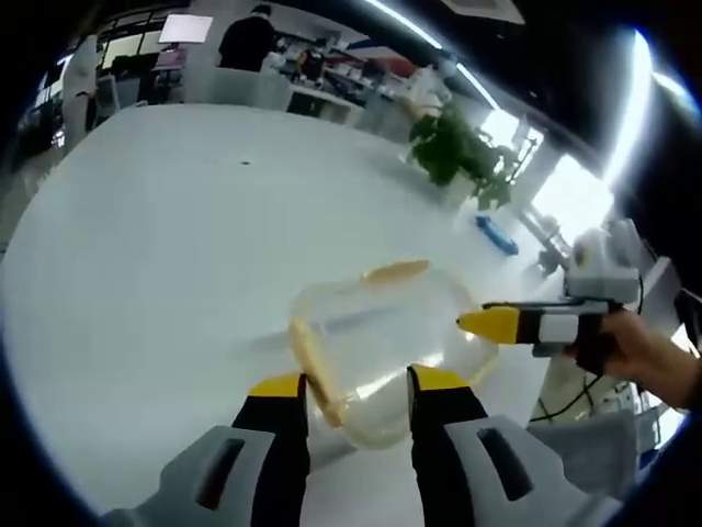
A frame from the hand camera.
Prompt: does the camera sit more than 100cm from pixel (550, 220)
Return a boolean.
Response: true

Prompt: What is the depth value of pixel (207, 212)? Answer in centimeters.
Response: about 24.5cm

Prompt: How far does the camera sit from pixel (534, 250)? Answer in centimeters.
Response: about 99.6cm

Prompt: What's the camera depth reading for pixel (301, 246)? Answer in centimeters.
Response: about 27.3cm

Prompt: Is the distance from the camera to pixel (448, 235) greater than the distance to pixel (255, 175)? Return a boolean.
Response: true

